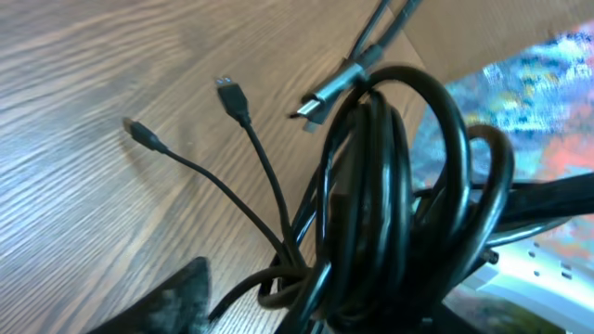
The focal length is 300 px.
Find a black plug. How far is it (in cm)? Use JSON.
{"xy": [141, 134], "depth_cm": 27.3}
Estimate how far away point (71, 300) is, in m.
0.217
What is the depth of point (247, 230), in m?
0.322
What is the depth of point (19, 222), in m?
0.209
